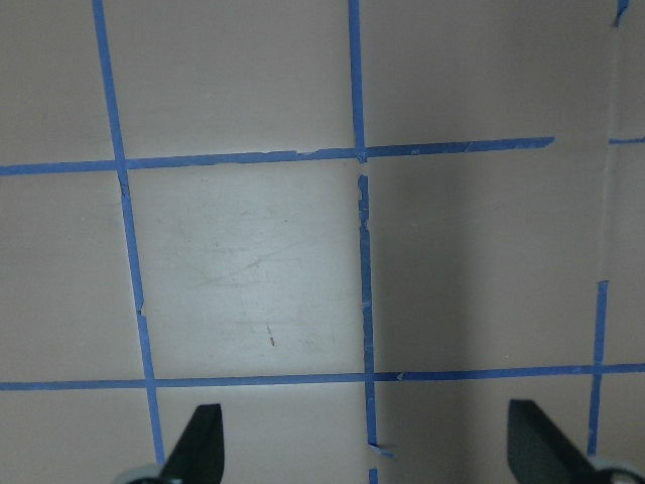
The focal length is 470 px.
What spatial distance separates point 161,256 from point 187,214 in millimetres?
54

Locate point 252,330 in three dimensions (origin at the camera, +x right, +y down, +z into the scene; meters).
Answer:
(-0.078, 0.092, 0.498)

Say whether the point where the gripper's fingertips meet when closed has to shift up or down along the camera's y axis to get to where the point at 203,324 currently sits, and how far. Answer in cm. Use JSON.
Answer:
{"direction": "down", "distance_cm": 2.8}

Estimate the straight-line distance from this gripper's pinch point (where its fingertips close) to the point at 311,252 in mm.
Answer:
323

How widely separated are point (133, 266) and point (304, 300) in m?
0.182

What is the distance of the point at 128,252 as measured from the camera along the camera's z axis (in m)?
0.485

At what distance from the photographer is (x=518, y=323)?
48.6cm

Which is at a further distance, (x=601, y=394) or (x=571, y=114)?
(x=601, y=394)

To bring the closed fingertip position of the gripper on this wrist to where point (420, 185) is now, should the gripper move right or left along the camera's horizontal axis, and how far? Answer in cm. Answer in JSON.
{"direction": "right", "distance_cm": 8.1}

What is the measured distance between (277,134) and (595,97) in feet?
0.991

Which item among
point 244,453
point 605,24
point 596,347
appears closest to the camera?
point 605,24

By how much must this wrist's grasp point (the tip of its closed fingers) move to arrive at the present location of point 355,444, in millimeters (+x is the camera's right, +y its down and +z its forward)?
(21, 166, 362)

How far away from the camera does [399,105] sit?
1.463ft

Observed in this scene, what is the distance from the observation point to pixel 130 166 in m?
0.466

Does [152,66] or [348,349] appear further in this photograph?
[348,349]

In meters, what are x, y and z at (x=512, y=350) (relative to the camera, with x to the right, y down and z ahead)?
(0.197, 0.112, 0.493)

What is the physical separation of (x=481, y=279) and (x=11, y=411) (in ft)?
1.775

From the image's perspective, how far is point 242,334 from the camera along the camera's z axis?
499mm

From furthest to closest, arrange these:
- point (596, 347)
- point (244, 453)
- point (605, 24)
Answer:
point (244, 453) → point (596, 347) → point (605, 24)

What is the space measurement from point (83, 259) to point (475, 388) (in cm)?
43.7

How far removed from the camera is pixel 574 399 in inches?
19.76

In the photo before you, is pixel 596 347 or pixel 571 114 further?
pixel 596 347

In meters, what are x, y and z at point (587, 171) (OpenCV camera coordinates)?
(0.254, -0.070, 0.453)

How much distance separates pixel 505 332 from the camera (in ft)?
1.603

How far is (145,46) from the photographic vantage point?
0.443 metres

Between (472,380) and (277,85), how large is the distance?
0.365 m

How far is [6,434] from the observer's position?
0.535m
